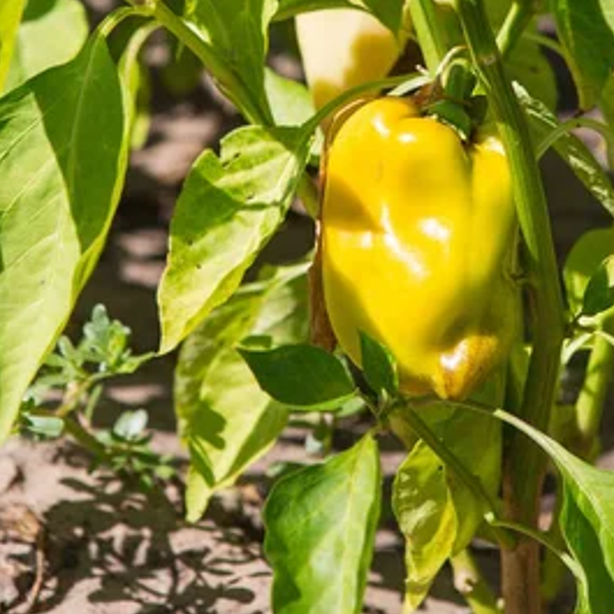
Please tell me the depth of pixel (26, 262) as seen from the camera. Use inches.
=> Its depth is about 31.9 inches.
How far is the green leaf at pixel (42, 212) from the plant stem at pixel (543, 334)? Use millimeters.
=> Approximately 172 millimeters.
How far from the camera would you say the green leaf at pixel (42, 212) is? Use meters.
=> 0.813 meters from the camera.
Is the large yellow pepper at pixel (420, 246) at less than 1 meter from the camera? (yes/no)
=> yes
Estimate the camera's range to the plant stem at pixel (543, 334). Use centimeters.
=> It's about 84.6 centimeters away.
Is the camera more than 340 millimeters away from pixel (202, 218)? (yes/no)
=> yes
